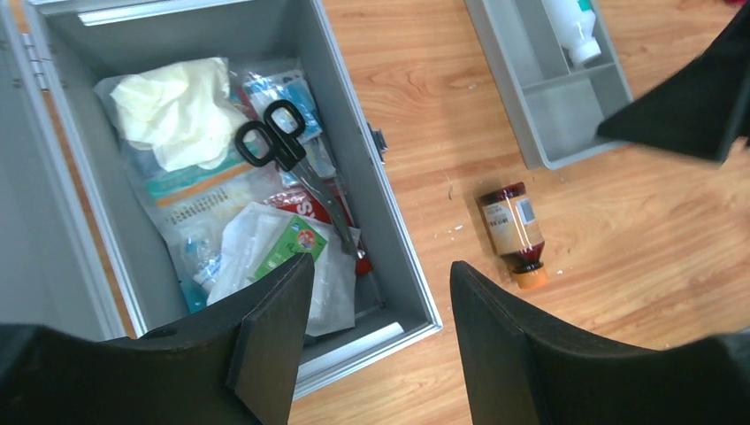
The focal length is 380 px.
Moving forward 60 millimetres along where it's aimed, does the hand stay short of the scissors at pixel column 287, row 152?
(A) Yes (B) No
(A) Yes
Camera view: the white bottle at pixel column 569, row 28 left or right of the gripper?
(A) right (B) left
(A) right
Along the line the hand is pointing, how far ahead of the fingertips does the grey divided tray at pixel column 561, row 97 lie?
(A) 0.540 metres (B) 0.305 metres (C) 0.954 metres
(B) 0.305 metres
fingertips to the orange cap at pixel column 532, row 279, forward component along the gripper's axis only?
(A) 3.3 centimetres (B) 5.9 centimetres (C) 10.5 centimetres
(C) 10.5 centimetres
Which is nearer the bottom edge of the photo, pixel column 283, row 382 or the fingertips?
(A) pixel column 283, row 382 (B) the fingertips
(A) pixel column 283, row 382
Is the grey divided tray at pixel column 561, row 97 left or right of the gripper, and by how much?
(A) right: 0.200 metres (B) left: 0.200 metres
(A) right: 0.200 metres
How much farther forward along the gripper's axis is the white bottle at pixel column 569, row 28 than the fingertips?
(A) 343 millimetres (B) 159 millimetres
(A) 343 millimetres
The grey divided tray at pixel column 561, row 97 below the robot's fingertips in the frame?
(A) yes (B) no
(B) no
